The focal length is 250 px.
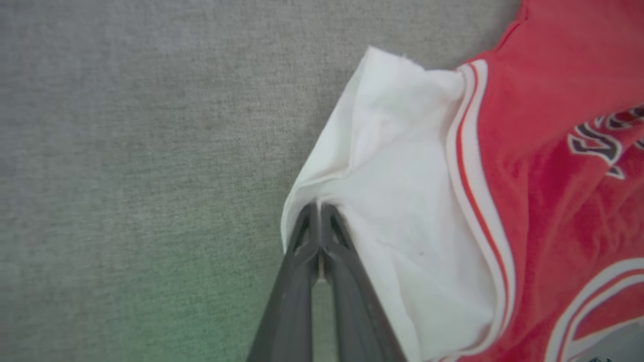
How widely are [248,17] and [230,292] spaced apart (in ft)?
0.356

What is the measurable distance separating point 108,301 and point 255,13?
0.121m

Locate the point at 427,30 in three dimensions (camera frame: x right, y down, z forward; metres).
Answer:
(0.050, -0.067, 0.113)

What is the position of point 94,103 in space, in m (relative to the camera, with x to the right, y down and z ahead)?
(-0.082, -0.025, 0.085)

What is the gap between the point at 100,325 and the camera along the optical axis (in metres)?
0.079

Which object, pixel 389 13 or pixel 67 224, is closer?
pixel 67 224

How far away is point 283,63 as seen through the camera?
0.099 meters

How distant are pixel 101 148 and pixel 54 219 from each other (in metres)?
0.029

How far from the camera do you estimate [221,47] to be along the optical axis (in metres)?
0.096

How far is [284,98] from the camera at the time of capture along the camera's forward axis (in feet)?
0.318

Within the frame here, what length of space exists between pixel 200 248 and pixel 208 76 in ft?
0.212

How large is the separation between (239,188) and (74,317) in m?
0.070

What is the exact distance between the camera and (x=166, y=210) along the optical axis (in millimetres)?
86

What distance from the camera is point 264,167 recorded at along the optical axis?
0.303 ft

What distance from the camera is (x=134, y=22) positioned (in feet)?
0.304

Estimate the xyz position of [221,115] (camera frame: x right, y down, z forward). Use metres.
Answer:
(-0.038, -0.022, 0.092)

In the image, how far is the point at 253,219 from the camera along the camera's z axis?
0.090m

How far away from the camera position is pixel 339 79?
0.101m
